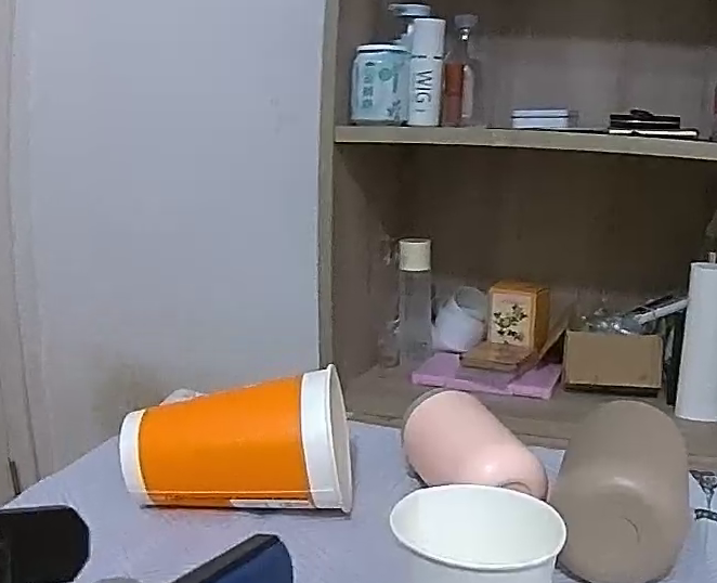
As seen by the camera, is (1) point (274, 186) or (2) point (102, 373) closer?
(1) point (274, 186)

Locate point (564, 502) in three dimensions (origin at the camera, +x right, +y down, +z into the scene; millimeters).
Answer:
(104, 109, 396)

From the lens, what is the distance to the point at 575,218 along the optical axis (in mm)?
1081

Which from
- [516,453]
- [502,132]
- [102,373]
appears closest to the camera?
[516,453]

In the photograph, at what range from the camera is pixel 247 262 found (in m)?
1.385

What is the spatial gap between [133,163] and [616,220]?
0.869 m

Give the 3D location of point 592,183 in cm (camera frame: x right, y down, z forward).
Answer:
(31.5, -15.0, 106.1)

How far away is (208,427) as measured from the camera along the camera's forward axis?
1.574ft

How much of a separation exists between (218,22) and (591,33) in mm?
644

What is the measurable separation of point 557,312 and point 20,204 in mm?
1089

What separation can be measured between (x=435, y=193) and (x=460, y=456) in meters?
0.726

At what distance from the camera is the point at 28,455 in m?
1.610

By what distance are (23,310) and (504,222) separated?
1.019 metres

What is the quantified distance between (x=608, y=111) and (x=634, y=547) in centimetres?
78.2

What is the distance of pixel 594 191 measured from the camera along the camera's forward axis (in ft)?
3.483

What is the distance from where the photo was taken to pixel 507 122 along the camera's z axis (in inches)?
43.04

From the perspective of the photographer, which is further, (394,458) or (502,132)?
(502,132)

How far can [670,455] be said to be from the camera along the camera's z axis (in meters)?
0.415

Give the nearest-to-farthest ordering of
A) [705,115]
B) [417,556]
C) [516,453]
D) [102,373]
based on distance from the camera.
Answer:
[417,556] < [516,453] < [705,115] < [102,373]

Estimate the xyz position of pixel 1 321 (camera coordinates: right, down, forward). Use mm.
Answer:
(-735, 46, 1532)

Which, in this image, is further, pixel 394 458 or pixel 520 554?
pixel 394 458

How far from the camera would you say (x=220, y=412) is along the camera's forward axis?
48.5 centimetres

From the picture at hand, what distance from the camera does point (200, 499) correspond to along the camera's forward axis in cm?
48.6
